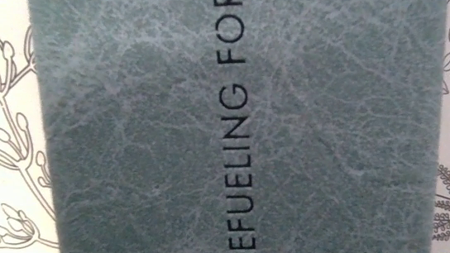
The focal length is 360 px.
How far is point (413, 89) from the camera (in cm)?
5.9
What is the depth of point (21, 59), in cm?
8.9
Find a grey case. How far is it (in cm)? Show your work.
Position in the image: (238, 57)
Edge pixels: (47, 139), (437, 139)
Size in pixels = 437 − 47 = 390 px
Real size ≈ 6.8 cm
Distance from the camera = focal length × real size / size in pixels = 360 × 6.8 / 390 = 6.3 cm
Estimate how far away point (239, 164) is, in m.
0.063
